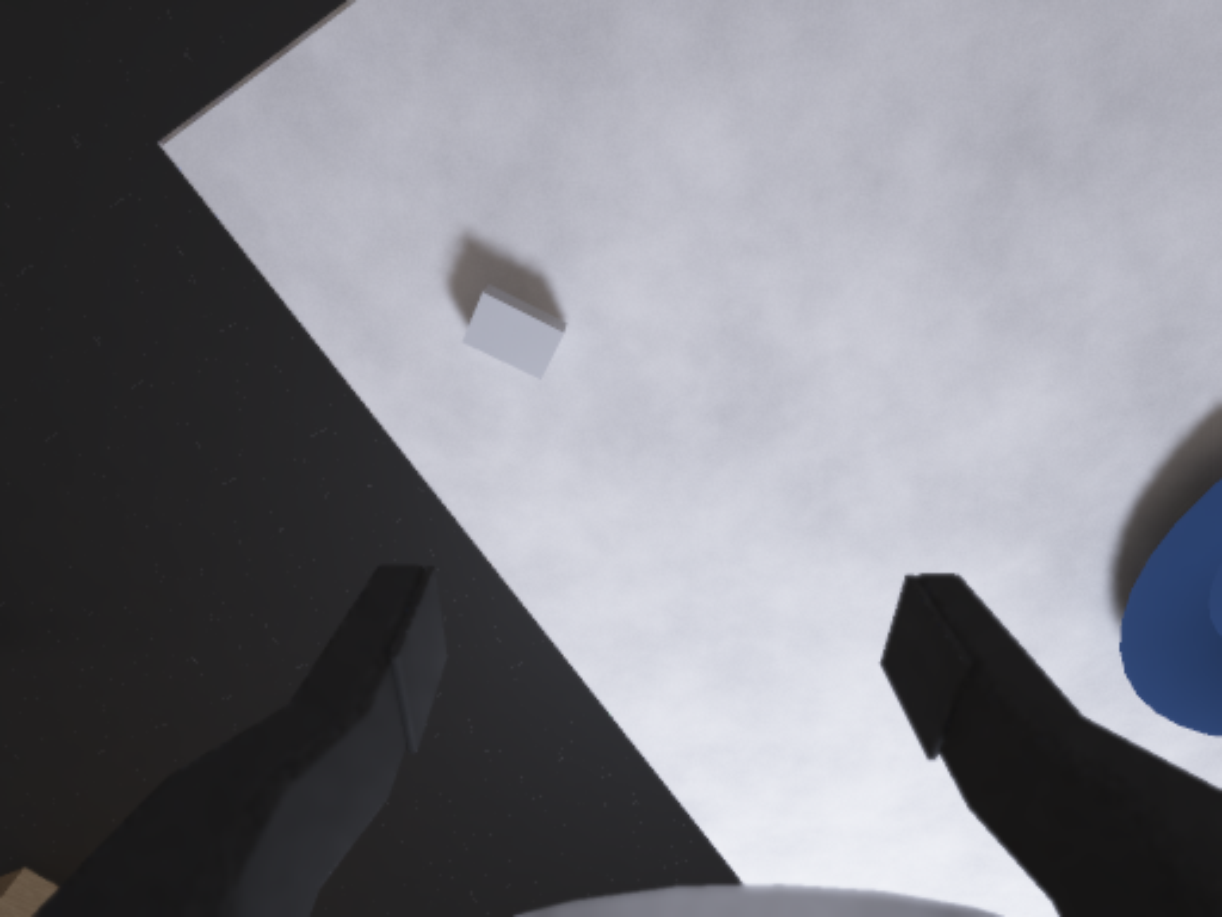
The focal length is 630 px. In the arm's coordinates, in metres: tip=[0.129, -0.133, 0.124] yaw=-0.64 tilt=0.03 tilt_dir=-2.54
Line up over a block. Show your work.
Block: pixel (514, 333)
Where the gripper would land: (641, 324)
Offset right in the picture ≈ -0.047 m
Offset up in the picture ≈ 0.000 m
Picture right, in the arm's axes = (cos(yaw), sin(yaw)) = (cos(-0.64), sin(-0.64)) = (0.802, -0.597)
Picture up, in the arm's axes = (-sin(yaw), cos(yaw)) = (0.597, 0.802)
Move = offset right * picture right + offset up * picture up = -0.047 * (0.802, -0.597) + 0.000 * (0.597, 0.802) = (-0.038, 0.028) m
New position = tip + move = (0.129, -0.133) + (-0.038, 0.028) = (0.091, -0.105) m
Length of the move = sqrt((-0.038)^2 + 0.028^2) = 0.047 m
Lined up to begin with (within 0.02 m)? 0.047 >= 0.02, so no
